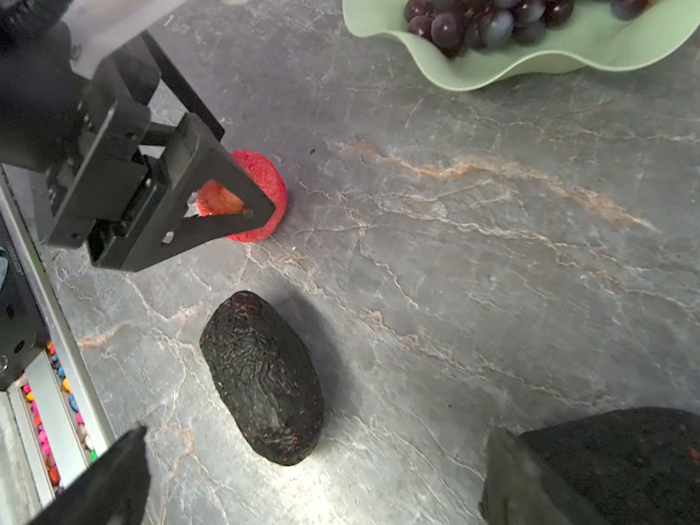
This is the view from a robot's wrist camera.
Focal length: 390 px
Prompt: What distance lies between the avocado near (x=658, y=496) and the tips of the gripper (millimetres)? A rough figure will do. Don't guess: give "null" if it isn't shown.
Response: 121 mm.

